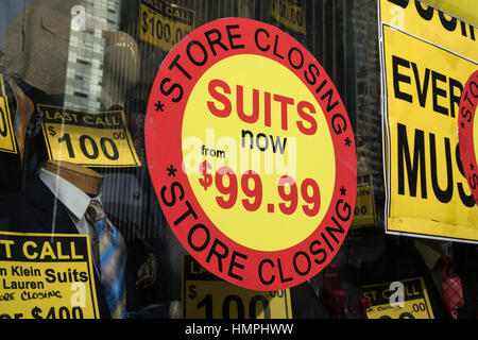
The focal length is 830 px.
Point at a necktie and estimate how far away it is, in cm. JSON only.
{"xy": [108, 258], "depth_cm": 197.4}
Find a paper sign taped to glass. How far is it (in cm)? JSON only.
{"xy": [227, 298], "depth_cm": 217.5}
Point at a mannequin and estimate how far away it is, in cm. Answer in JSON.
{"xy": [77, 175], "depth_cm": 195.3}
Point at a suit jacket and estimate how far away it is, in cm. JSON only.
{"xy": [43, 221], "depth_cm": 191.4}
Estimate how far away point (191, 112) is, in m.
2.154
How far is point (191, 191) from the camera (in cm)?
211.2
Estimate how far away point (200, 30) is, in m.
2.215
